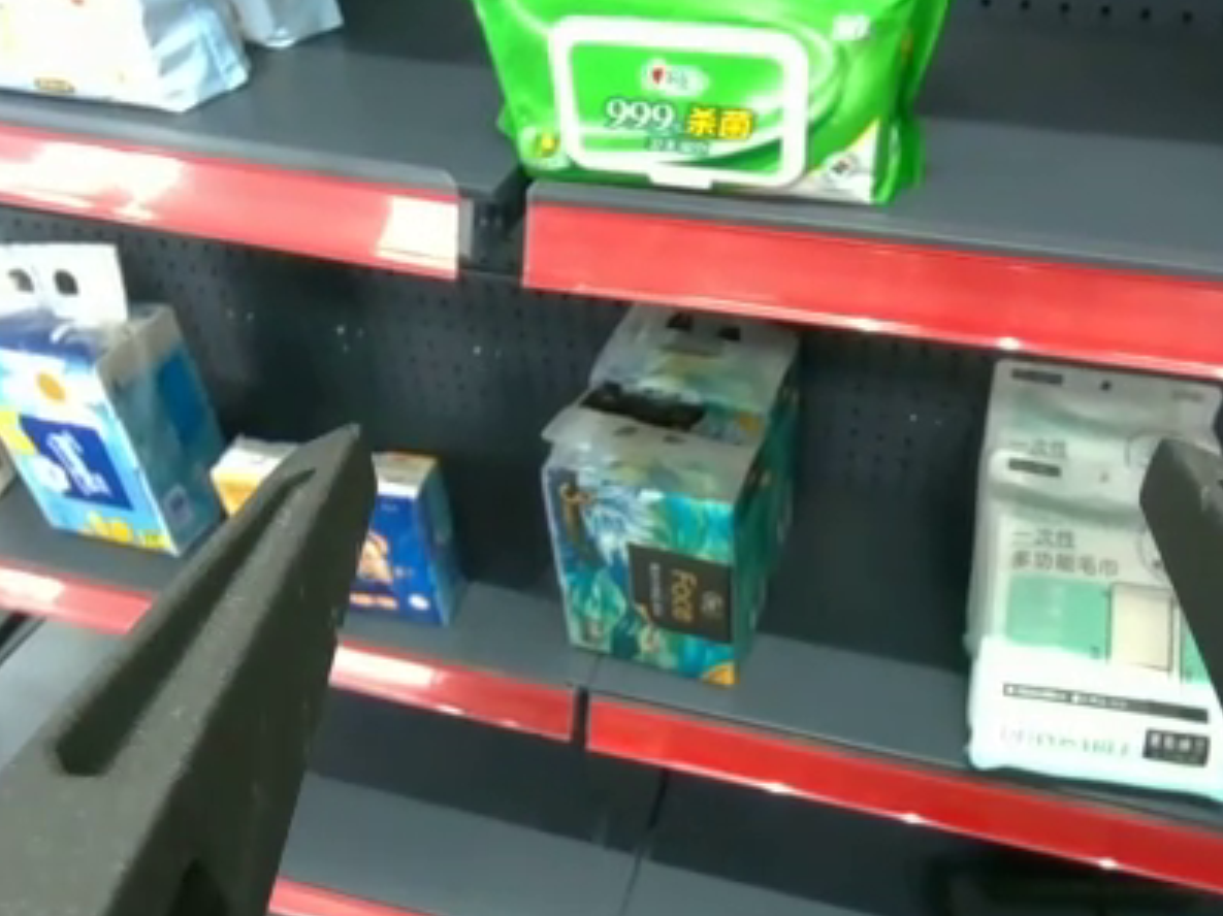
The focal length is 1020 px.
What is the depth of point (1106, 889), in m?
0.995
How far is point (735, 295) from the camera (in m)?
0.469
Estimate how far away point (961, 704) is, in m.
0.734
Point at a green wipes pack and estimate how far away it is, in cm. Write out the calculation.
Position in the image: (698, 69)
Edges: (496, 72), (924, 72)
Size in the image = 924 - 496 = 428 px
Actual size: about 19.0 cm
Distance from the camera = focal length * actual size / size in the image = 1020 * 19.0 / 428 = 45.3 cm
